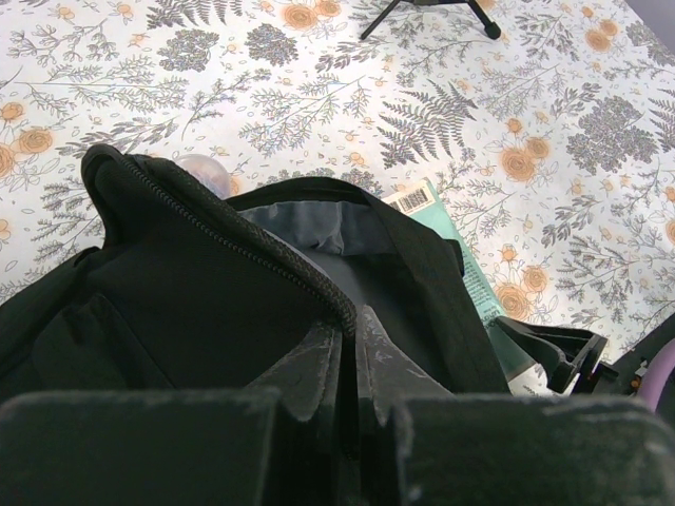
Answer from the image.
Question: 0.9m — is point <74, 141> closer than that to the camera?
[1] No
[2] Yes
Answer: [2]

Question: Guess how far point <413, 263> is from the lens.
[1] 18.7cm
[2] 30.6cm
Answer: [2]

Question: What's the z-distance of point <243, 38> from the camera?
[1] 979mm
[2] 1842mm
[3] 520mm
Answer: [3]

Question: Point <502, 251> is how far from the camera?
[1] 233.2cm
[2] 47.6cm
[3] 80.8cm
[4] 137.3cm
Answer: [2]

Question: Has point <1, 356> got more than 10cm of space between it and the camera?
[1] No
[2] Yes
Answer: [2]

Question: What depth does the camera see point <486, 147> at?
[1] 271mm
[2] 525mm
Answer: [2]

